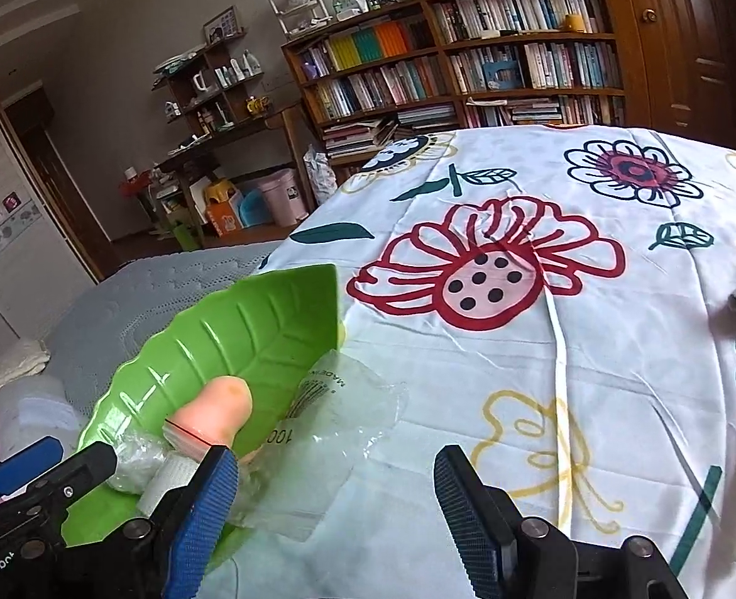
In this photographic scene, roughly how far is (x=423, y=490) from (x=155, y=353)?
8.24 inches

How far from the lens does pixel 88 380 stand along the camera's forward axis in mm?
979

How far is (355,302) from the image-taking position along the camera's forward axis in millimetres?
282

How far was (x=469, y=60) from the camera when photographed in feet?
4.933

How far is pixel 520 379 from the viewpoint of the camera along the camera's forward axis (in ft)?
0.620

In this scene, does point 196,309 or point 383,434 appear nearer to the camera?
point 383,434

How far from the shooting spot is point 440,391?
0.201m

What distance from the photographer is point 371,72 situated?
1749 mm

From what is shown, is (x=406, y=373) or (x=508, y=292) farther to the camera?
(x=508, y=292)

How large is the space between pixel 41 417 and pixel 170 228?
2.602 metres

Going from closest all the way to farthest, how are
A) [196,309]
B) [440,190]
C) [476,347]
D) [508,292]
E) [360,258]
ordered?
[476,347] → [508,292] → [196,309] → [360,258] → [440,190]

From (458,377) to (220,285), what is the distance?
1060 mm

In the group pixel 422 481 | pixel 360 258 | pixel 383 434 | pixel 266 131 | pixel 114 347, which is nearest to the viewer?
pixel 422 481

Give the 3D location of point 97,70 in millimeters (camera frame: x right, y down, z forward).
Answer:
(-2397, -2253, 2478)

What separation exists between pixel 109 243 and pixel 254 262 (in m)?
3.658

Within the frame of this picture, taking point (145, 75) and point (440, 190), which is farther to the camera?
point (145, 75)

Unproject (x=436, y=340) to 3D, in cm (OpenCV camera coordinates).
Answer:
(4.1, 2.4, 23.0)

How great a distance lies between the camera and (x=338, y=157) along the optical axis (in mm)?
2078

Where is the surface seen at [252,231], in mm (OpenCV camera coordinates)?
(-779, -477, 2558)

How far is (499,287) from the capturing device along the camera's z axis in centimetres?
24.8

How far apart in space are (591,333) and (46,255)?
337.7cm

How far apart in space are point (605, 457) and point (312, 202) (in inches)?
84.50

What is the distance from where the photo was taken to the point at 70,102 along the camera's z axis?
2874 mm
